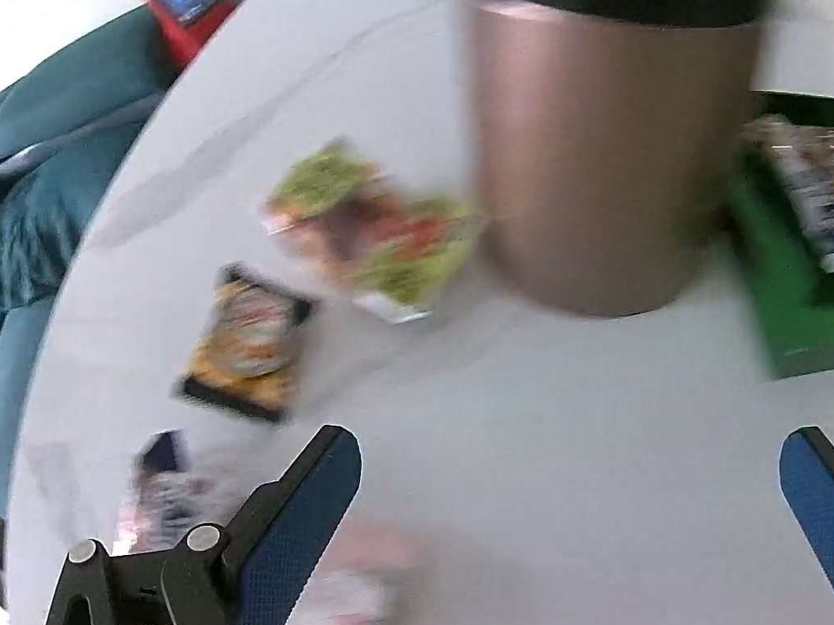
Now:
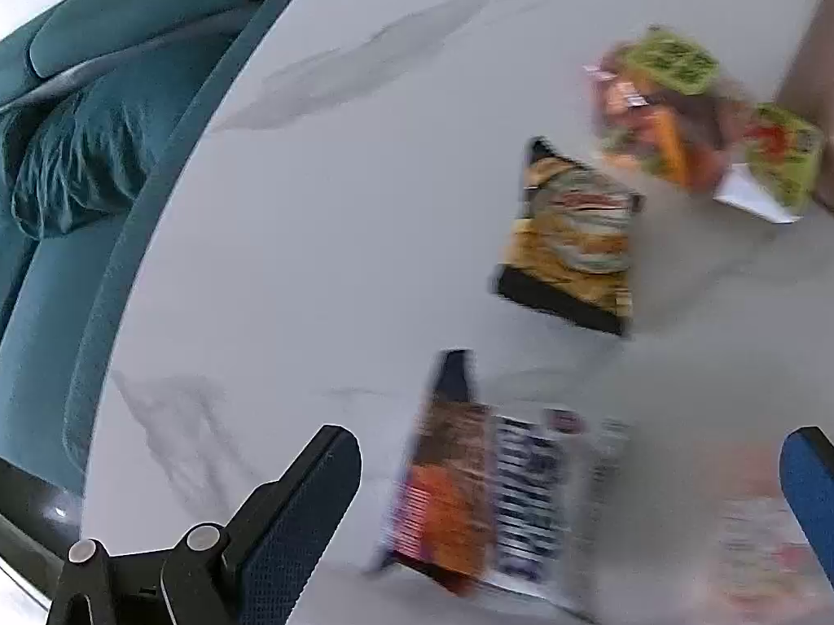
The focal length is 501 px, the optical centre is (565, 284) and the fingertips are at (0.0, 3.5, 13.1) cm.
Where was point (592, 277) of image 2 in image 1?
[250, 379]
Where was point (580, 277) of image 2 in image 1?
[239, 380]
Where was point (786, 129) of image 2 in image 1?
[437, 221]
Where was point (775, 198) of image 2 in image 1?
[396, 299]
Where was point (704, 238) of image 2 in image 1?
[362, 335]
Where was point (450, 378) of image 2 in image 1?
[157, 454]
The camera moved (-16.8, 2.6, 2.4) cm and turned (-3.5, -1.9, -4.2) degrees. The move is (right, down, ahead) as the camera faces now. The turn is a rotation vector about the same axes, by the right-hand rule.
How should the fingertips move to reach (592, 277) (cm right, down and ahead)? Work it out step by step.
In image 1: (250, 379)
Lens distortion: too large to triangulate
Estimated depth: about 20.0 cm
Right of the camera = (x - centre x) * depth / focal length = (592 - 565) * 20.0 / 501 = 1.1 cm
Down from the camera = (y - centre y) * depth / focal length = (277 - 284) * 20.0 / 501 = -0.3 cm
From the fingertips = (right, down, depth) - fingertips = (1.1, -0.3, 20.0) - (0.0, 3.5, 13.1) = (1.1, -3.8, 6.9) cm
If I closed now, would that point be between the fingertips? no
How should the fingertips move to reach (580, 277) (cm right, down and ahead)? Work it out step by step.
In image 1: (239, 380)
Lens distortion: too large to triangulate
Estimated depth: about 19.7 cm
Right of the camera = (x - centre x) * depth / focal length = (580 - 565) * 19.7 / 501 = 0.6 cm
Down from the camera = (y - centre y) * depth / focal length = (277 - 284) * 19.7 / 501 = -0.3 cm
From the fingertips = (right, down, depth) - fingertips = (0.6, -0.3, 19.7) - (0.0, 3.5, 13.1) = (0.6, -3.8, 6.6) cm
If I closed now, would that point be between the fingertips? no
